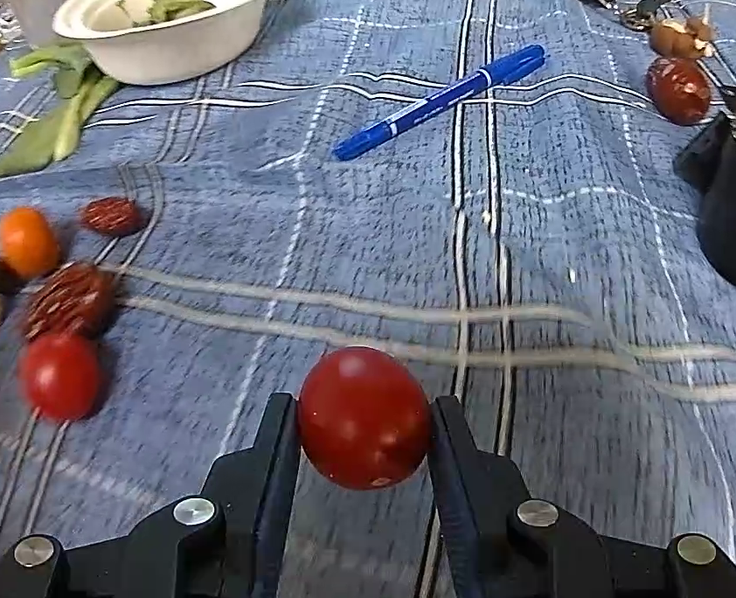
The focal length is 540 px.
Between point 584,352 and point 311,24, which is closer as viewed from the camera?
point 584,352

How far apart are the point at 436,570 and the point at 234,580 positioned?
8.7cm

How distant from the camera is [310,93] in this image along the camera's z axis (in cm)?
26.8

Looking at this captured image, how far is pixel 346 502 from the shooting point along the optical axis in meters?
0.15

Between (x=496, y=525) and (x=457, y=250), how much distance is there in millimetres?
120

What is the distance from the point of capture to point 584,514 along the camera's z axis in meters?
0.14

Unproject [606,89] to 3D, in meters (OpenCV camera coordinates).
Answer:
(0.125, -0.107, 0.244)

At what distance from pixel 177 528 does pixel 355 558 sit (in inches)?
3.26

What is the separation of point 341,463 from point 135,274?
14.9 cm

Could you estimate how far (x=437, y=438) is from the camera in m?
0.10

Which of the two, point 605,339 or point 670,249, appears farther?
point 670,249

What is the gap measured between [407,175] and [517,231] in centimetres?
5.4

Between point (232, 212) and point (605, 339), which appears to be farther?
point (232, 212)

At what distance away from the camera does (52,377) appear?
16.1 centimetres

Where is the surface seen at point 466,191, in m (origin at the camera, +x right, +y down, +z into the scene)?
(0.040, -0.044, 0.214)

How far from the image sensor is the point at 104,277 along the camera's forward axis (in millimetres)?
190

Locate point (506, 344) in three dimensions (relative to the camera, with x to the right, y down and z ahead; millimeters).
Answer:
(44, 15, 167)

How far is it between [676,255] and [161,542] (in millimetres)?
195

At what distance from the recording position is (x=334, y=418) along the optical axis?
0.344 feet

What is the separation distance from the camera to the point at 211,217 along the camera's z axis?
227mm

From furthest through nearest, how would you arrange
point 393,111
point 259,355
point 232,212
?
point 393,111, point 232,212, point 259,355

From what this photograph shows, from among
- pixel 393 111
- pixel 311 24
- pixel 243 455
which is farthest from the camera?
pixel 311 24

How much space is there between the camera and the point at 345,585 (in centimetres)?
13.5
